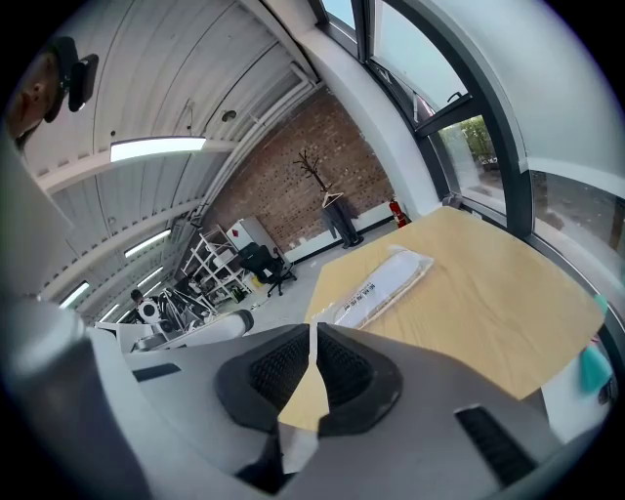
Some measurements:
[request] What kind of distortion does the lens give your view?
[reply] Curved, fisheye distortion
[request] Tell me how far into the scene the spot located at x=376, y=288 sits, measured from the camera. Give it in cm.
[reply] 34 cm
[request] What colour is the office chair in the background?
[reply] Black
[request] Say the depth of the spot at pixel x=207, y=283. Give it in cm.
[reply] 437 cm
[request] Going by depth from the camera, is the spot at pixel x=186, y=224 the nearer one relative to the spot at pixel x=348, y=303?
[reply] no
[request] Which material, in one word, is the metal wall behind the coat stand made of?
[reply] Brick
